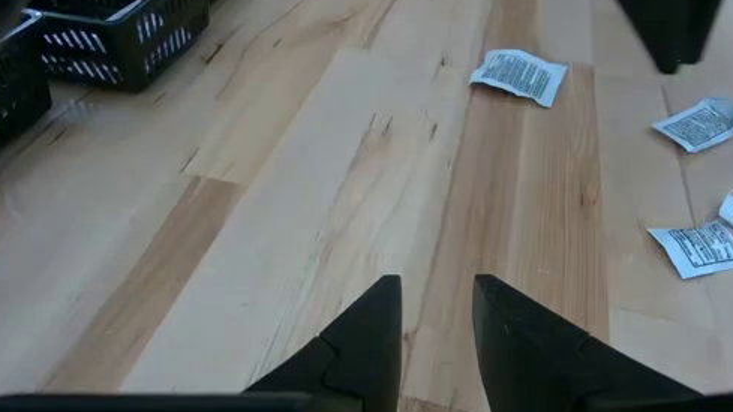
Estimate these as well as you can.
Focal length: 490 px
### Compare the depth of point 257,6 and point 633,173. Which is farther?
point 257,6

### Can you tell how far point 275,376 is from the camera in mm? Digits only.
64

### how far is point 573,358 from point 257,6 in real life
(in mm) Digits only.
390

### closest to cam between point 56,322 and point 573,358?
point 573,358

